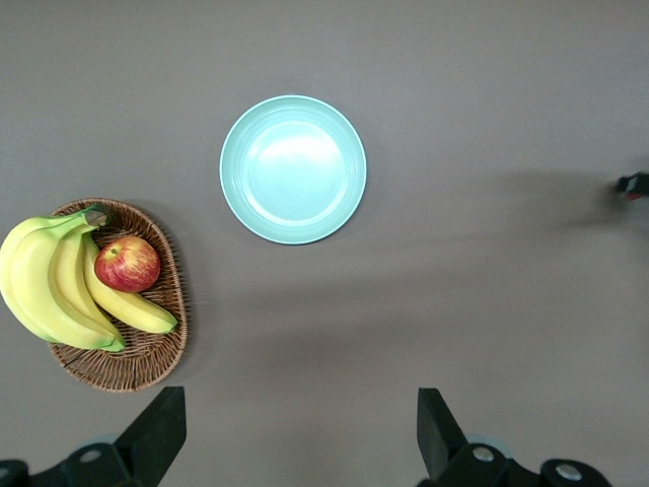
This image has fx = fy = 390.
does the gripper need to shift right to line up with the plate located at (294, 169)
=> no
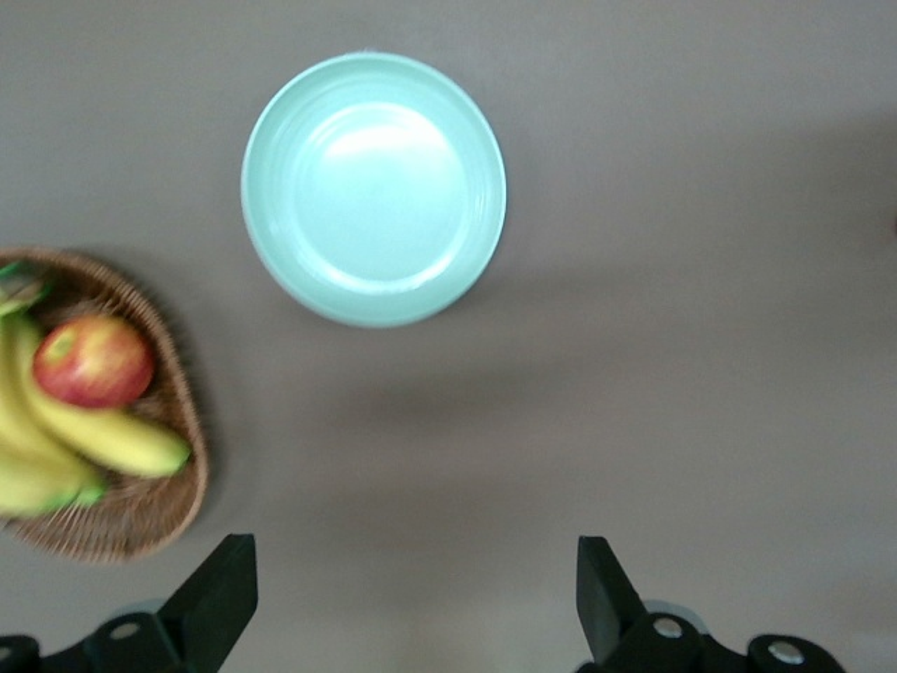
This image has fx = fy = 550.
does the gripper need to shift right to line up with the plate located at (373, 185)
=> no
